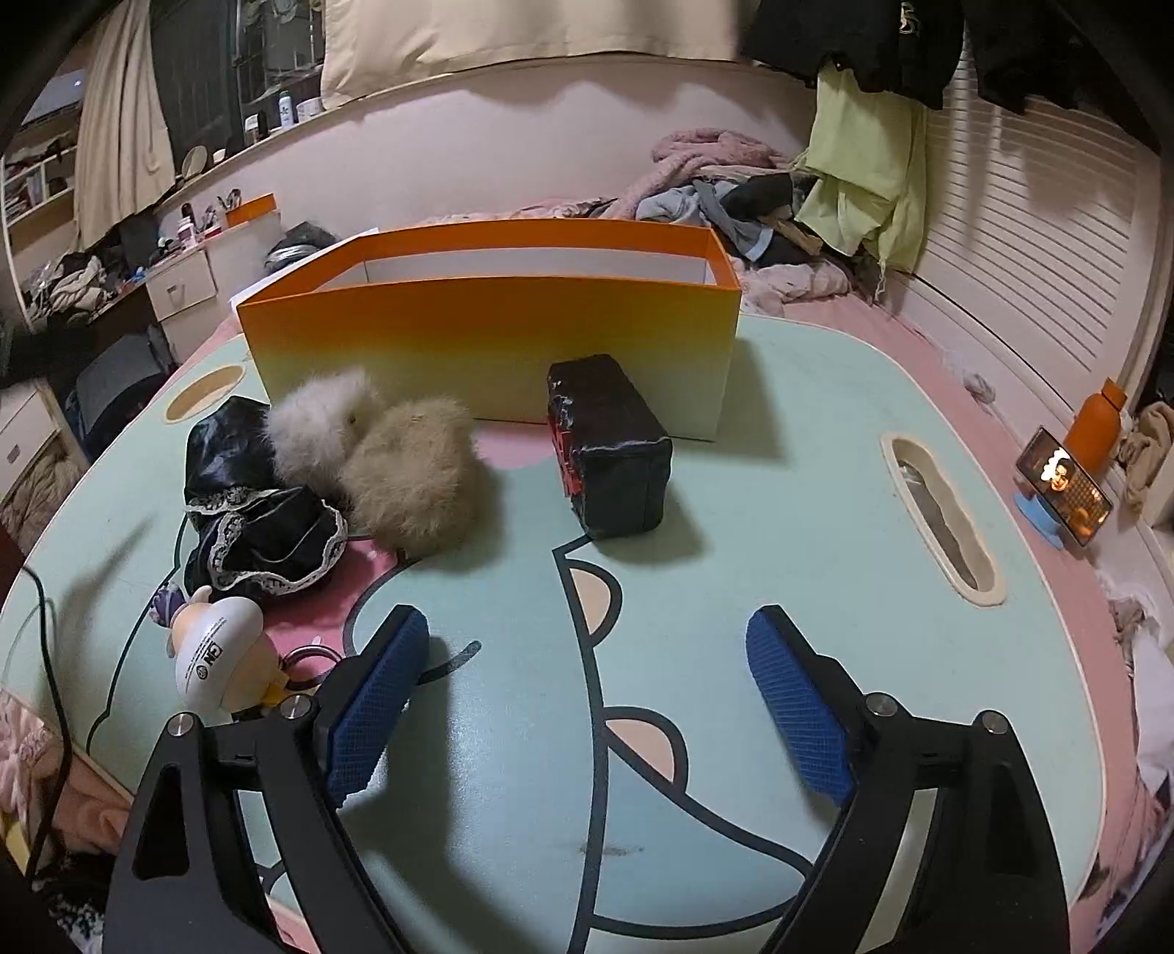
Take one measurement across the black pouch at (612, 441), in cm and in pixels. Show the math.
Physical size ≈ 6.4 cm
Edge pixels: (592, 355), (634, 535)
Size in pixels = √((634 - 592)² + (535 - 355)²) = 185 px
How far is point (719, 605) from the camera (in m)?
0.127
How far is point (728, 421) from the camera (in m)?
0.196
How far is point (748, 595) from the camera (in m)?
0.129
